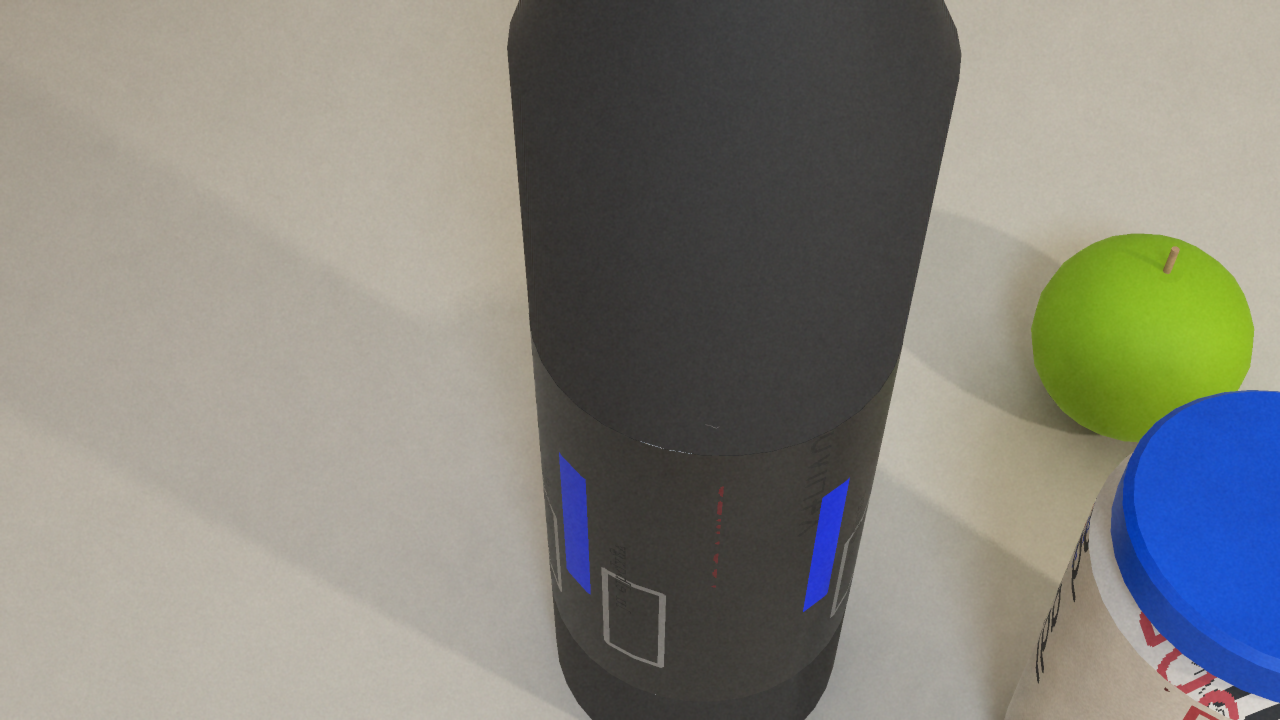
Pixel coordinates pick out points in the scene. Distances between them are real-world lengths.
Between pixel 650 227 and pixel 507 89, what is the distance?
379mm

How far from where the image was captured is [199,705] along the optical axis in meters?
0.451

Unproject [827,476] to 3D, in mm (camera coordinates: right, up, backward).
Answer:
(43, -27, -339)

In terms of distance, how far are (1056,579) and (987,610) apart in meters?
0.027

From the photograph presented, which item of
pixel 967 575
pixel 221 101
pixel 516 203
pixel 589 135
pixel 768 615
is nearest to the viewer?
pixel 589 135

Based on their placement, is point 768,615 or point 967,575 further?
point 967,575

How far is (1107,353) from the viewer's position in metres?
0.474

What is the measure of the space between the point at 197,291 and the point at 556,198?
1.032ft

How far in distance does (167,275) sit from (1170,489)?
38.2 centimetres

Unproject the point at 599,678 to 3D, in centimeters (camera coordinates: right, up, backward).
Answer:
(-1.2, -9.1, -42.2)

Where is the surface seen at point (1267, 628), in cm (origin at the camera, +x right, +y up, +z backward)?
(13.3, -5.7, -31.4)

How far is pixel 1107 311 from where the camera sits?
475 millimetres

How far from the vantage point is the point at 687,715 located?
0.415 metres

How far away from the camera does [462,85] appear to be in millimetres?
636

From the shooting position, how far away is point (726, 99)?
0.254m

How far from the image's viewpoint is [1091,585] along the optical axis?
34.7 cm

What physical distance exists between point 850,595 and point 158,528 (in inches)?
9.01

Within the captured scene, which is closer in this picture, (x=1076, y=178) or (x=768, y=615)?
(x=768, y=615)

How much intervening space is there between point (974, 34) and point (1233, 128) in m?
0.117

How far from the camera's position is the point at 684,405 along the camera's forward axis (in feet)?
1.011

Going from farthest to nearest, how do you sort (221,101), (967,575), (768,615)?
(221,101)
(967,575)
(768,615)

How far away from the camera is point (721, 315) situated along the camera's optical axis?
0.285 meters

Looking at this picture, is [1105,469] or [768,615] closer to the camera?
[768,615]
